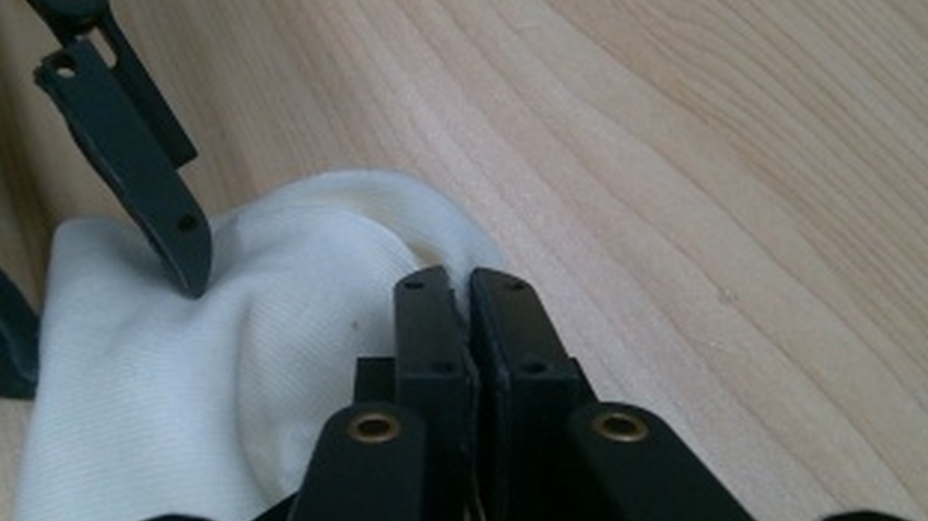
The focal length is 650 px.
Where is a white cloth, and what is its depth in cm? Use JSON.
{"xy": [191, 394], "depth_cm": 7.7}
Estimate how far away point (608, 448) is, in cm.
6.1
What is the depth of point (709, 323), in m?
0.131
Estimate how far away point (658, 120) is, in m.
0.152
